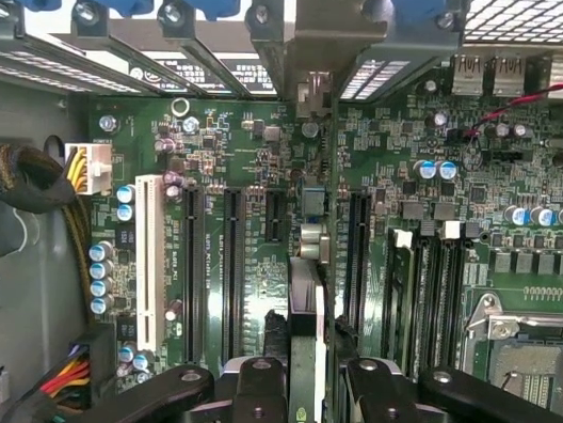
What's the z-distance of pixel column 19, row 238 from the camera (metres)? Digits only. 0.171
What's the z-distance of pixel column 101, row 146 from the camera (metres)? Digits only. 0.199
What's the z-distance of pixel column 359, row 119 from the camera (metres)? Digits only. 0.201
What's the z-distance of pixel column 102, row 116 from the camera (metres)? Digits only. 0.207
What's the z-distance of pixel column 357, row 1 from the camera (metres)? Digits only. 0.090
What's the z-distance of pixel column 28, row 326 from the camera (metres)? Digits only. 0.183
